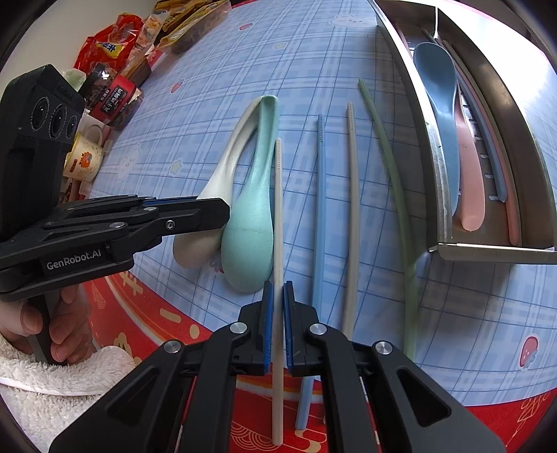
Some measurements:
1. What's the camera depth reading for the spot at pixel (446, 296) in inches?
3.6
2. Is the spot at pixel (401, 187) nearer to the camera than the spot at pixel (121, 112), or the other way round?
spot at pixel (401, 187)
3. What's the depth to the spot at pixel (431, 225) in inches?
3.7
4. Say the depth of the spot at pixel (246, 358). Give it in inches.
2.6
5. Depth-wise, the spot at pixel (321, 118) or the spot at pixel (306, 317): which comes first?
spot at pixel (306, 317)
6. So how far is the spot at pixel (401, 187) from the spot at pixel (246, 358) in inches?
4.8
